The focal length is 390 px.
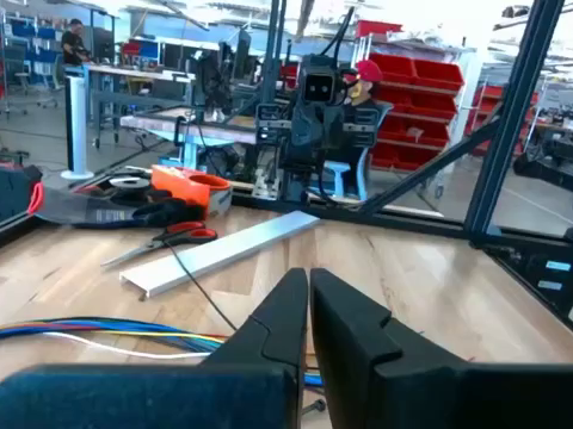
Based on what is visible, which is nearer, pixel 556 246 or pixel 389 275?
pixel 389 275

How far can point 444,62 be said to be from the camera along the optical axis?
140.98 inches

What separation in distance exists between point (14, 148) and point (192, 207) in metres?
3.992

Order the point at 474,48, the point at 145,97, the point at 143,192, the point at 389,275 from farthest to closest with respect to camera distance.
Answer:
1. the point at 474,48
2. the point at 145,97
3. the point at 143,192
4. the point at 389,275

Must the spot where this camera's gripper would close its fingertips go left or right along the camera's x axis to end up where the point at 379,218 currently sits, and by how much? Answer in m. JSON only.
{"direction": "right", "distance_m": 0.175}

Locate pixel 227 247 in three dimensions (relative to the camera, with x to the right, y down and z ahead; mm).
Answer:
(-87, 48, 564)

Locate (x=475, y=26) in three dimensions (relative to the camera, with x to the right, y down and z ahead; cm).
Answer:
(182.3, -181.3, 376.9)

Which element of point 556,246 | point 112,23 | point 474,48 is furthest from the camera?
point 112,23

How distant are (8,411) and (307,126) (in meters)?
0.564

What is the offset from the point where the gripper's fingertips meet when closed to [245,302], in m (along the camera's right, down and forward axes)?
(-0.055, 0.082, 0.340)

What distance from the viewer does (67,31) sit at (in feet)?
13.068

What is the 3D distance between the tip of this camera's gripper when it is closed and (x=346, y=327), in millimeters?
38

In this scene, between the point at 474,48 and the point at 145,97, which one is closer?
the point at 145,97

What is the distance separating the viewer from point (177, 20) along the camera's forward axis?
4.289 metres

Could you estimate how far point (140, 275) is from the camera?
1.507ft

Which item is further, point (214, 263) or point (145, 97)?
point (145, 97)

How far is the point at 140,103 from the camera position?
348.6 centimetres

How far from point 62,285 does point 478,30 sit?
14.348 ft

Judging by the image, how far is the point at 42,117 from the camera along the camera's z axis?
4.934 meters

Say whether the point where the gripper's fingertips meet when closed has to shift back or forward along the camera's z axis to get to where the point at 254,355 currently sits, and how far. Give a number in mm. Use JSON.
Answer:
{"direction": "back", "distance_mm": 51}

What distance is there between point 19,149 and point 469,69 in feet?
14.655

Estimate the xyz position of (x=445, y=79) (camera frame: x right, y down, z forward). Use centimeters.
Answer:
(146.1, -124.3, 358.9)

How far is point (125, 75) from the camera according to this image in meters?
3.571

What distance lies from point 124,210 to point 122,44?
418.5 cm

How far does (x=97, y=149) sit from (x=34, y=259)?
3.927 metres

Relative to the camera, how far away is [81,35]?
4.103 meters

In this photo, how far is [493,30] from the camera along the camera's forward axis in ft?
12.489
